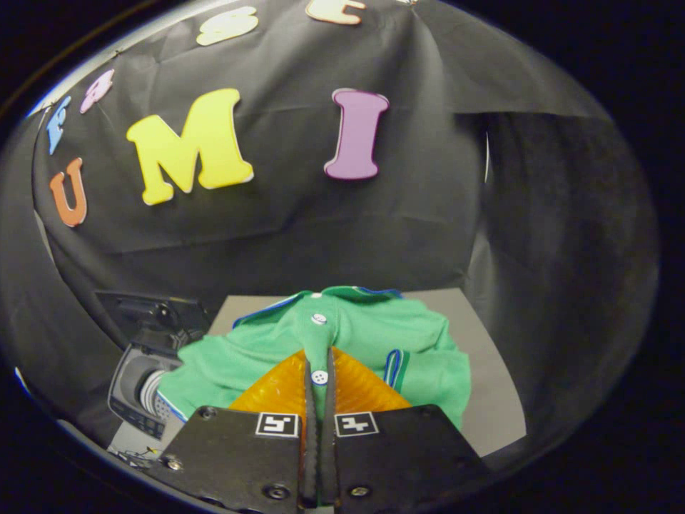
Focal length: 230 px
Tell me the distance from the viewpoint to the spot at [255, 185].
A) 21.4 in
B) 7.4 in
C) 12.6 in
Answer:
A) 21.4 in
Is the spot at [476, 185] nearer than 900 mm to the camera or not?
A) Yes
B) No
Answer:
A) Yes
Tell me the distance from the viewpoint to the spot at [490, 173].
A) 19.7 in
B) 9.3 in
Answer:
A) 19.7 in
